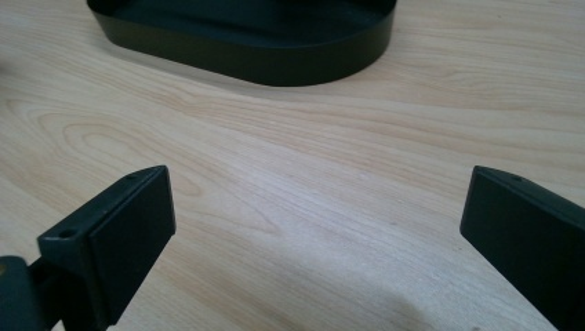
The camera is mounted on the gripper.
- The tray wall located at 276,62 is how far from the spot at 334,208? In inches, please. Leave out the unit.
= 4.3
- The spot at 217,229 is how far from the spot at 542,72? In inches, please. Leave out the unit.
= 9.1
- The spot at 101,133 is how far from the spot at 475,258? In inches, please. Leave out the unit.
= 8.9
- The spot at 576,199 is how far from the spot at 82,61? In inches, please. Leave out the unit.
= 14.1
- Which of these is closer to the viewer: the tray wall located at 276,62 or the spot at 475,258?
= spot at 475,258
